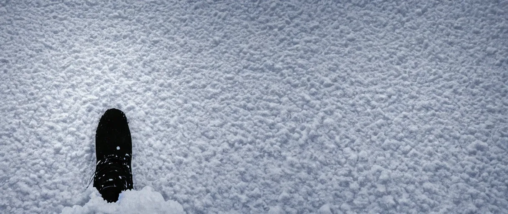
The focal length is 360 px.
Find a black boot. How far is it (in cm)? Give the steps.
Pixel: (113, 155)
Opposite edges: (112, 202), (113, 109)
Apparent size = sqrt((113 - 112)**2 + (202 - 109)**2) = 93 px
Actual size ~ 25.0 cm
Distance from the camera = focal length * actual size / apparent size = 360 * 25.0 / 93 = 96.8 cm
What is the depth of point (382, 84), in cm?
107.4
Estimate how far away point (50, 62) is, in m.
1.088
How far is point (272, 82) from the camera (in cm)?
108.2
